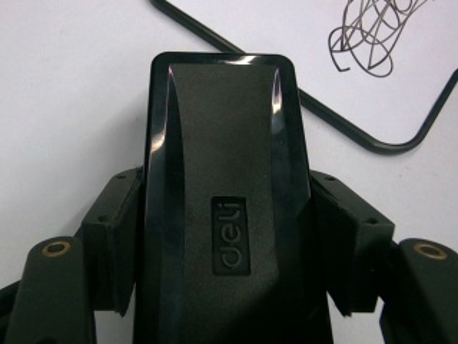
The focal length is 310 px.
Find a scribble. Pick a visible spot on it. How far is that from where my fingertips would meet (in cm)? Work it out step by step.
Where the fingertips would meet: pixel (221, 192), depth ≈ 11.4 cm
Scribble: pixel (368, 33), depth ≈ 16.6 cm
Ahead = object depth - fingertip depth = 16.6 - 11.4 = 5.2 cm
Right of the fingertips ≈ 8.4 cm
Down from the fingertips ≈ -8.2 cm
Total distance = √(ahead² + right² + down²) = √(5.2² + 8.4² + (-8.2)²) = 12.8 cm
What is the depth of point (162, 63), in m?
0.095
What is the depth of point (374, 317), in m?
0.107
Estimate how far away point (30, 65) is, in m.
0.151
